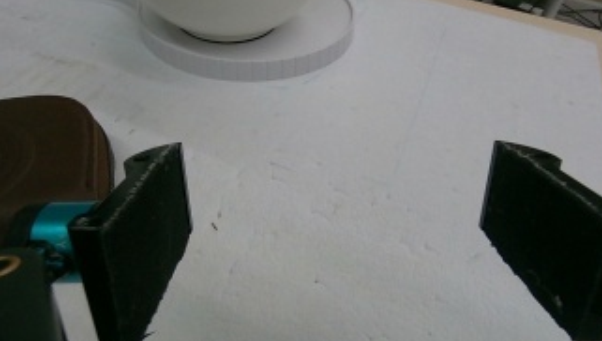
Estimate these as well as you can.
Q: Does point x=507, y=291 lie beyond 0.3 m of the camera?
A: No.
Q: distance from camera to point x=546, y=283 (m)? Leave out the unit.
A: 0.088
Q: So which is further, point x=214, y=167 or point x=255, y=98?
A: point x=255, y=98
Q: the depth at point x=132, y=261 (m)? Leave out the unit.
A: 0.078
